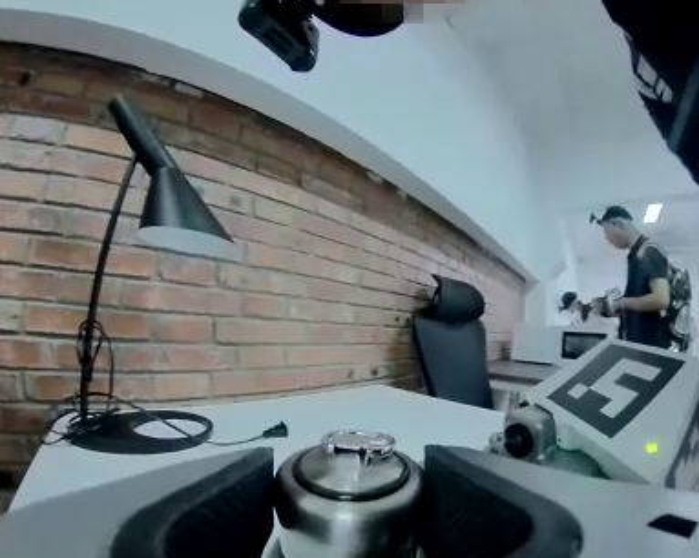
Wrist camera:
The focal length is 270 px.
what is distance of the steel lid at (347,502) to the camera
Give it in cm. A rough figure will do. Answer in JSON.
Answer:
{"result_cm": 7}
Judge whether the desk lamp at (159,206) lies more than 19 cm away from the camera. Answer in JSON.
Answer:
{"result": true}
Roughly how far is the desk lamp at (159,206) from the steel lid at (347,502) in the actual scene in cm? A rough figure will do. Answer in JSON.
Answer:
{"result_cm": 40}
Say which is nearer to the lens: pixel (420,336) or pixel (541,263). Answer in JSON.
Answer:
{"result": "pixel (420,336)"}
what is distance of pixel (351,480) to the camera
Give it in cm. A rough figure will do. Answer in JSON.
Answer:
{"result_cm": 7}
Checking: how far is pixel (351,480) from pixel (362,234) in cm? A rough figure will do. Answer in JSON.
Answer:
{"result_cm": 84}
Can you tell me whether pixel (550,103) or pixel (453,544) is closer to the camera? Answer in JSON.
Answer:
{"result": "pixel (453,544)"}
